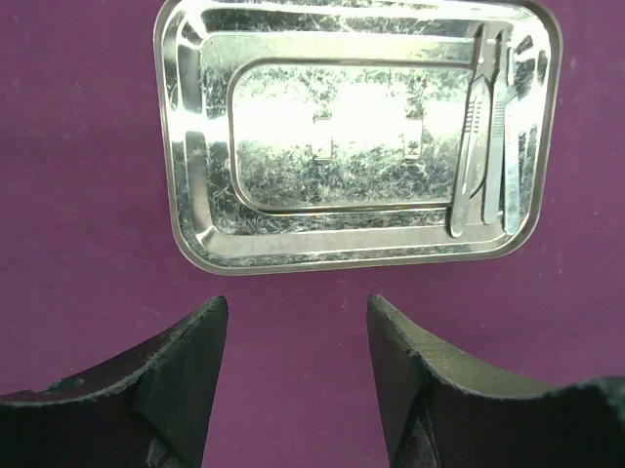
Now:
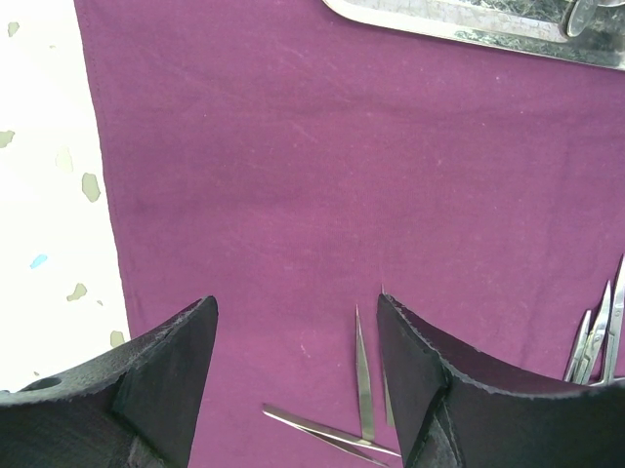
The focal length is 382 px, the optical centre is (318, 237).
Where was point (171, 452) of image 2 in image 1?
on the gripper
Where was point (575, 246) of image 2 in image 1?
hidden
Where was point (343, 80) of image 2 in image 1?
hidden
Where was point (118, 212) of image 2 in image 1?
out of view
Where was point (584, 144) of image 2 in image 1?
hidden
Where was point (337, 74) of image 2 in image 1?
hidden
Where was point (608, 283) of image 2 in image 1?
hidden
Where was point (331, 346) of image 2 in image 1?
out of view
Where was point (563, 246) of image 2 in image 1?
hidden
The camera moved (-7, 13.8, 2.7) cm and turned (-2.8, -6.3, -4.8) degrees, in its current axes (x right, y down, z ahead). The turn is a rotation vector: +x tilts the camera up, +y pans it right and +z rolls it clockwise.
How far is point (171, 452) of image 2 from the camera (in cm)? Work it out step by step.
In image 1: it moves with the camera, so can't triangulate
Depth by eye ≈ 9.8 cm
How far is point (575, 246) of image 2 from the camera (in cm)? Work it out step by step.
In image 1: hidden, so can't triangulate
Depth by eye ≈ 27.6 cm
